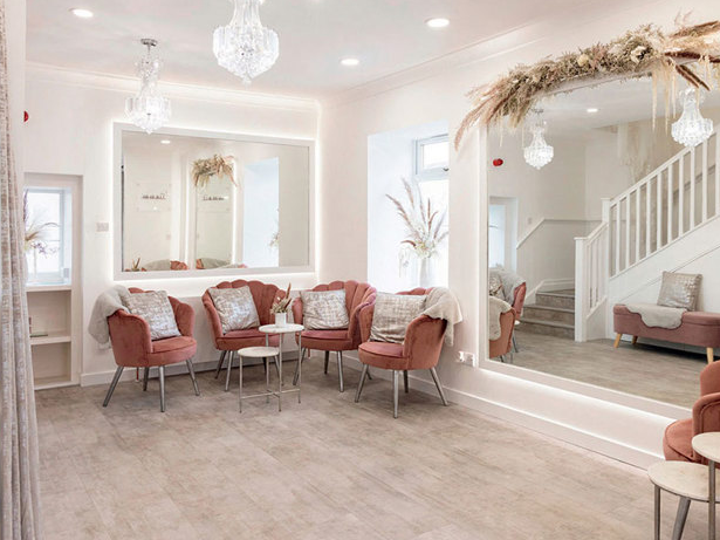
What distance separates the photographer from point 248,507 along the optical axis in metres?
3.00

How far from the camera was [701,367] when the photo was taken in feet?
10.5

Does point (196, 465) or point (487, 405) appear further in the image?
point (487, 405)

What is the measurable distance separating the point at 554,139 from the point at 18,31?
3.17m

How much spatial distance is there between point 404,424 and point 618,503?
1654 mm

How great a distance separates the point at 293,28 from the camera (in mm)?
4242

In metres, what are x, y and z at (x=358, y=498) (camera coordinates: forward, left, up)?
(3.09, 0.01, -1.18)

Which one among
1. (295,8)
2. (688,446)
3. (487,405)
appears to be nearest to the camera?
(688,446)

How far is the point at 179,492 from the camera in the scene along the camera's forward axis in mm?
3187

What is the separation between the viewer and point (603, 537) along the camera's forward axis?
8.67 ft

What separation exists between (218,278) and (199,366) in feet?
3.00

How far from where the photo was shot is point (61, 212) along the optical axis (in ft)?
18.1

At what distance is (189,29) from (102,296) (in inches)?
86.9

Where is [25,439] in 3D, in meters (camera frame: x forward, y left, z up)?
(1.68, 0.93, -0.47)

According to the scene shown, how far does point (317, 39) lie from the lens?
4457 millimetres

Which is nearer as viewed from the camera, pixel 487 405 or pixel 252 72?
pixel 252 72

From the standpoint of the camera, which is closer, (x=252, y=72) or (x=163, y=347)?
(x=252, y=72)

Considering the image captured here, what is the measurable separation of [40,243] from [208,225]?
152 centimetres

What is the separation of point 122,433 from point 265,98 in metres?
3.72

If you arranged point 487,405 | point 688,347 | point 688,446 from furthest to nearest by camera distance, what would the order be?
1. point 487,405
2. point 688,347
3. point 688,446

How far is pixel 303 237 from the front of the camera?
6688 mm

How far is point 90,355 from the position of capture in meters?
5.49

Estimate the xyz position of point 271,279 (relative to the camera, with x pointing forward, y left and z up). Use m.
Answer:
(6.52, 0.97, -0.10)
